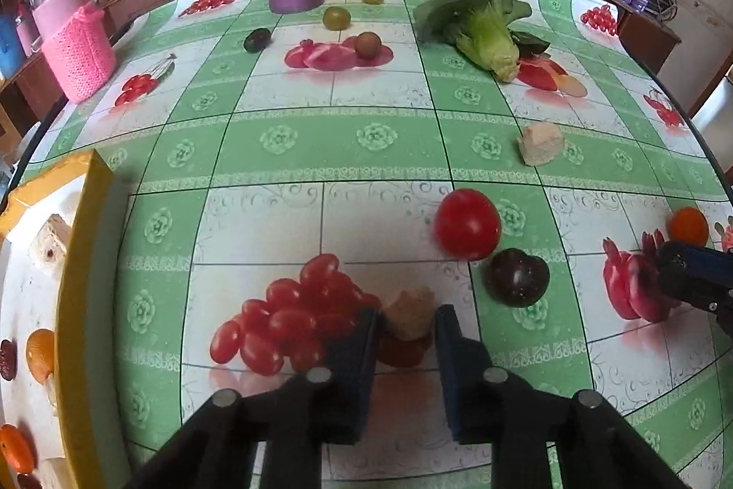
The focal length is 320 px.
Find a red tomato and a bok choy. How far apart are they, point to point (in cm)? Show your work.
Red tomato: at (467, 223), depth: about 12.9 cm
Bok choy: at (482, 21), depth: about 20.3 cm
Difference across the image: about 16.8 cm
Depth difference = 20.3 - 12.9 = 7.4 cm
Straight-line distance = sqrt(difference across the image^2 + depth difference^2) = sqrt(16.8^2 + 7.4^2) = 18.4 cm
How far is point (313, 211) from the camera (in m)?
0.150
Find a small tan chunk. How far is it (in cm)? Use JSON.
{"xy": [410, 313], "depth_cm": 11.7}
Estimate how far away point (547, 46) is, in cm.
23.3
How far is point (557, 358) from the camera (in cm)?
12.8
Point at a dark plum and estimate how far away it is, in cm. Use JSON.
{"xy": [518, 276], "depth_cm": 12.4}
